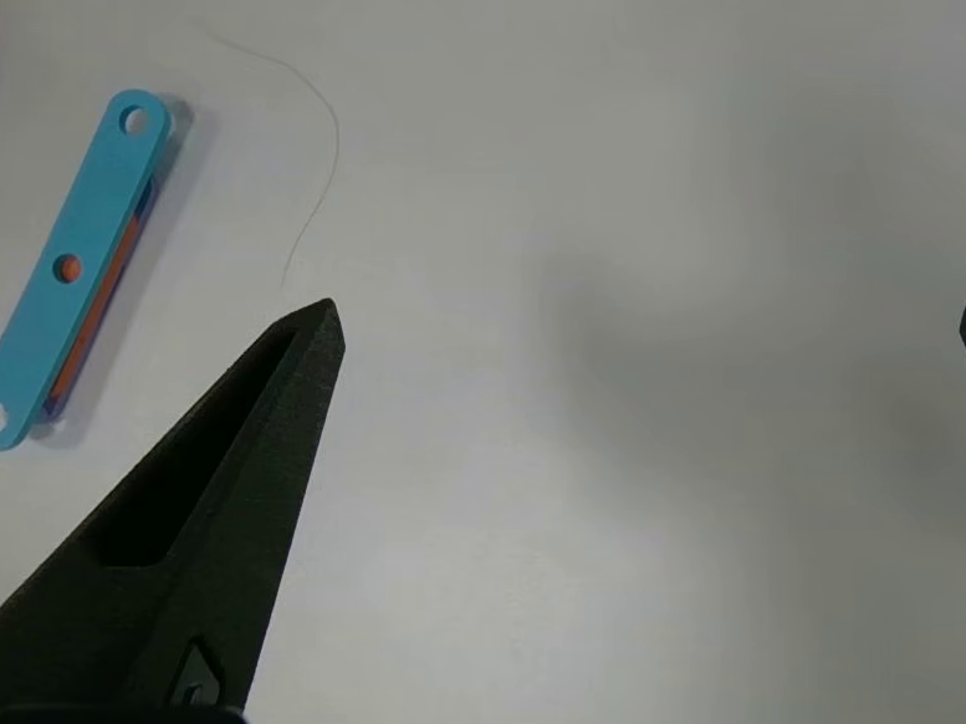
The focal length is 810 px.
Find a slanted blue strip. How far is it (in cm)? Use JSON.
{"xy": [122, 152], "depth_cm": 24.7}
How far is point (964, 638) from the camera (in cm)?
23.0
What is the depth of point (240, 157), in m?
0.258
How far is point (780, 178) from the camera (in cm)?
24.7
